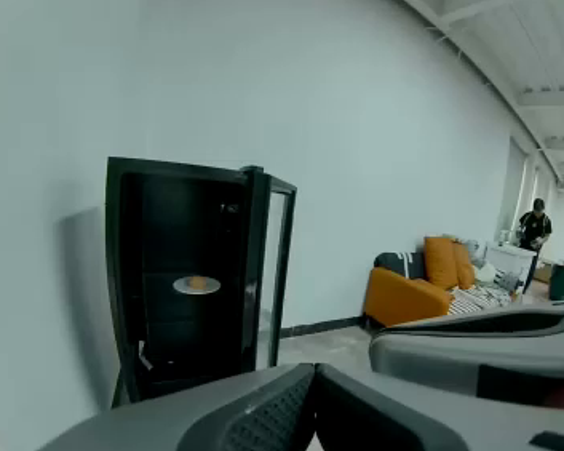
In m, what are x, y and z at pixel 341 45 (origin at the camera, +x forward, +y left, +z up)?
(1.474, -0.375, 1.274)

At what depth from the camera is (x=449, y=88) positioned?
76.54 inches

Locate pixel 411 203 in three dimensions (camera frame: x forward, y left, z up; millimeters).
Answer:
(1909, -1113, 206)

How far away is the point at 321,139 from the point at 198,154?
763 millimetres

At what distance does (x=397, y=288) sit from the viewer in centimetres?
163.6

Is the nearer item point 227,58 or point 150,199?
point 150,199

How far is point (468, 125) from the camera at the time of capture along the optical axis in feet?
6.98

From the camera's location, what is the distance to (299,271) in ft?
5.26

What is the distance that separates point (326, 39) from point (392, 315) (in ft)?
6.78

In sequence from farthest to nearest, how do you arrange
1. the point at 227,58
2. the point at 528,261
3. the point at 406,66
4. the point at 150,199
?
the point at 528,261 → the point at 406,66 → the point at 227,58 → the point at 150,199

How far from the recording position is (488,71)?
204.0 centimetres

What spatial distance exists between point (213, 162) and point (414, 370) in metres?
1.36

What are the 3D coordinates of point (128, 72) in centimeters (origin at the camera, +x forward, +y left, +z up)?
(104.0, 78.0, 77.0)

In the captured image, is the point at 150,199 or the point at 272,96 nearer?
the point at 150,199

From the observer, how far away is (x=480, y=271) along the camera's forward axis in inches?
81.90

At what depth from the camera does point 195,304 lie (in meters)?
0.98

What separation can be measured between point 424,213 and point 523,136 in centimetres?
316.2

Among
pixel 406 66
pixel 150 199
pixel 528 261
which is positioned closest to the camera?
pixel 150 199

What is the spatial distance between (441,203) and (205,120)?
85.37 inches

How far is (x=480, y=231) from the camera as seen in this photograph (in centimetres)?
247.0

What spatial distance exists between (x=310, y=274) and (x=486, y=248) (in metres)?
2.76

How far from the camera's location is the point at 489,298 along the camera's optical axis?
5.532ft

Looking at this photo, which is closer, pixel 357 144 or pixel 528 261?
pixel 357 144
